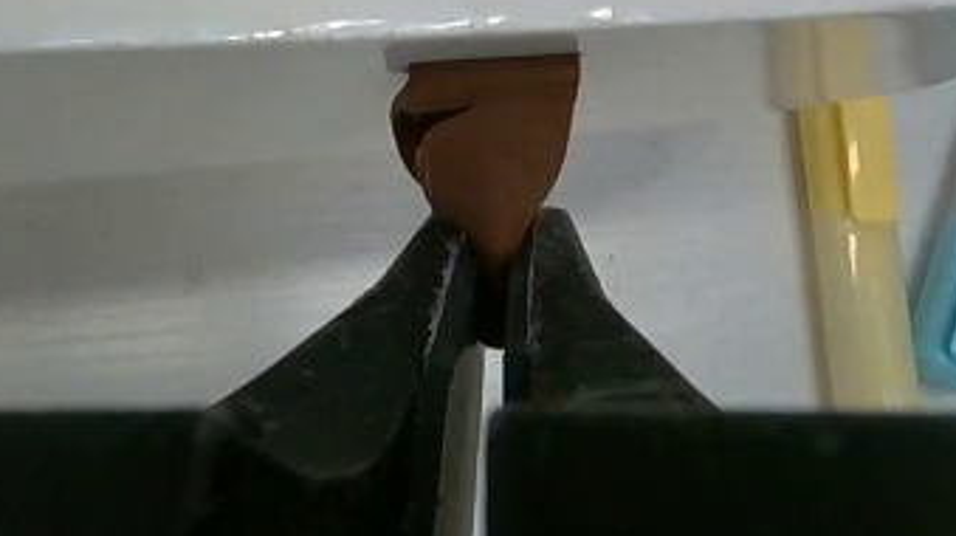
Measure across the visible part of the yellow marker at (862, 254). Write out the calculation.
True size ≈ 2.3 cm
Opposite edges: (814, 260), (901, 251)
Size in pixels = sqrt((901 - 814)^2 + (260 - 251)^2) = 87 px
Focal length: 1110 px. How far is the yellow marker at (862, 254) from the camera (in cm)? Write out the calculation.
Depth = focal length * true size / size in pixels = 1110 * 2.3 / 87 = 29.3 cm
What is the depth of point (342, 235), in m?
0.249
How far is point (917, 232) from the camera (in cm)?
30.8
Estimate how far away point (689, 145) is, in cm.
28.8
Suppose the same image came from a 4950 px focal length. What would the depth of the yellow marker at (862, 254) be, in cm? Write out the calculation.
Depth = focal length * true size / size in pixels = 4950 * 2.3 / 87 = 130.9 cm
